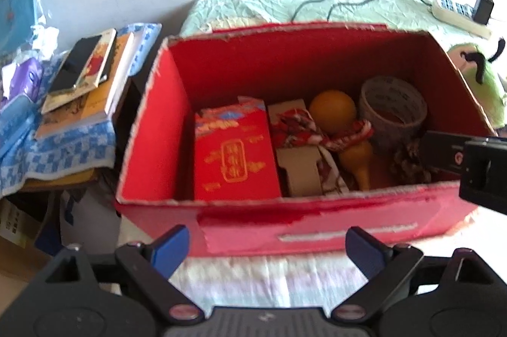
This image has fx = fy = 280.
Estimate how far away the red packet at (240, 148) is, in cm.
29.4
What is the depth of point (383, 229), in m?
0.214
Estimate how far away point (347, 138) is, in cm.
28.6
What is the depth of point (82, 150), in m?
0.385
